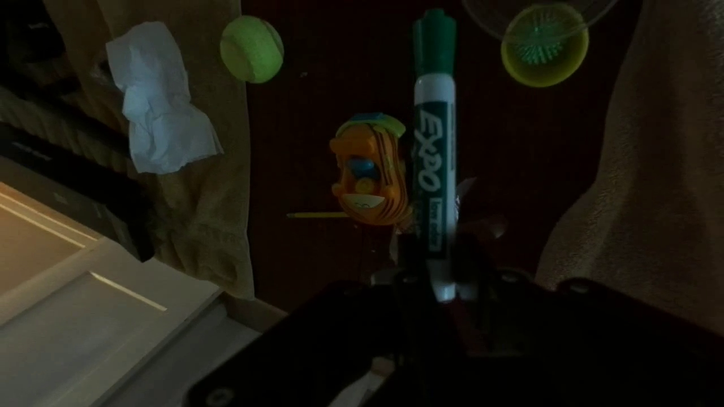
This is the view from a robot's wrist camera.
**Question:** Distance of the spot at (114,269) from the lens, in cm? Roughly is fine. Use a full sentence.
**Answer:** Measured from the camera, the spot at (114,269) is 216 cm away.

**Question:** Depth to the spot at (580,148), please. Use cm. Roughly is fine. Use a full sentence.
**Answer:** From the lens, the spot at (580,148) is about 36 cm away.

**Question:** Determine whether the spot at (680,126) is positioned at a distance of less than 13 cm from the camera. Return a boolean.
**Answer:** false

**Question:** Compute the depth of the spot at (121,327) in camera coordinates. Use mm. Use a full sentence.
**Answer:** The z-distance from the camera to the spot at (121,327) is 1874 mm.

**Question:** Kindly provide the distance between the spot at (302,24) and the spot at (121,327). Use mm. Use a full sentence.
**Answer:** The straight-line distance between the spot at (302,24) and the spot at (121,327) is 1928 mm.

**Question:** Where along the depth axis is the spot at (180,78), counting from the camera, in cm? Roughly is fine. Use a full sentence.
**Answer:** The camera sees the spot at (180,78) at a depth of 50 cm.

